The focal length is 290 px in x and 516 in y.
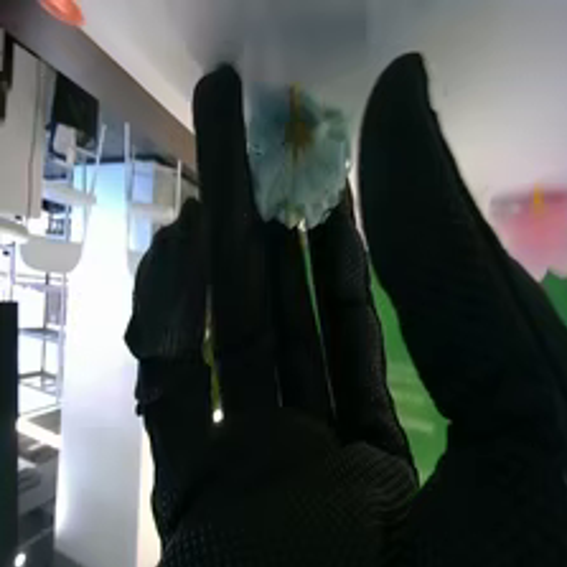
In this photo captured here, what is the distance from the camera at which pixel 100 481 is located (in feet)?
9.144

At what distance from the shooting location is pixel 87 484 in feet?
9.251

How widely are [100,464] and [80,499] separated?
32.3 cm

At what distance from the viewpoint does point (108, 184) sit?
2.762m

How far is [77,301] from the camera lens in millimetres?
2849

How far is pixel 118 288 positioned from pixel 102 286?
175 millimetres

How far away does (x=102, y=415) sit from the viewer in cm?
278.2

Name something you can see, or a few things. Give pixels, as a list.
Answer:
- pink bloom (535, 227)

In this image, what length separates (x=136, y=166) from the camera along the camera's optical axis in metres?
2.564

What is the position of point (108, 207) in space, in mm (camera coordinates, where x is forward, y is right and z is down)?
(2765, -1686, -413)

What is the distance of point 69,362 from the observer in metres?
2.875

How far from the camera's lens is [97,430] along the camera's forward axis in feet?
9.172

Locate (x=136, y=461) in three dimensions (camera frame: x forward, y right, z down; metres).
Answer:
(2.700, -1.385, 0.940)
